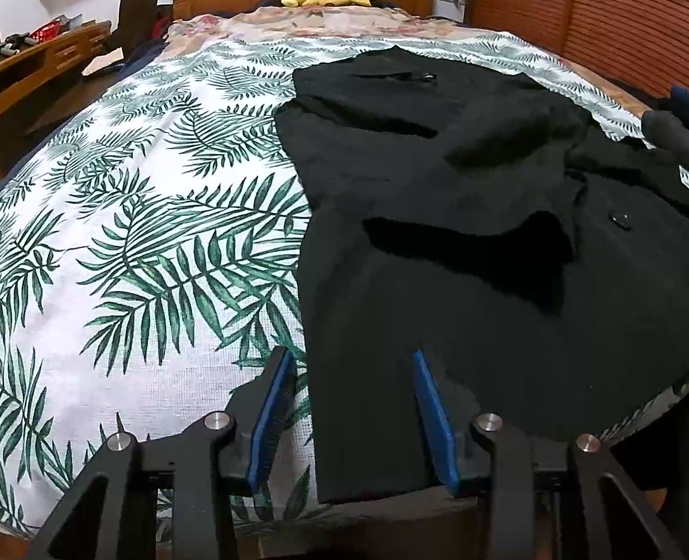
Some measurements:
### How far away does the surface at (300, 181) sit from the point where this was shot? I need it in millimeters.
225 mm.

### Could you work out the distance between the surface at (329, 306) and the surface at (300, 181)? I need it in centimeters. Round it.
12 cm.

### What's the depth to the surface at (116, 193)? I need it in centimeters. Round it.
23 cm.

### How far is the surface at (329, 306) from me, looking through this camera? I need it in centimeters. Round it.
13 cm.

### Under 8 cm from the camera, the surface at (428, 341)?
Nope.

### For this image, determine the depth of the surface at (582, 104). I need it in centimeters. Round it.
49 cm.

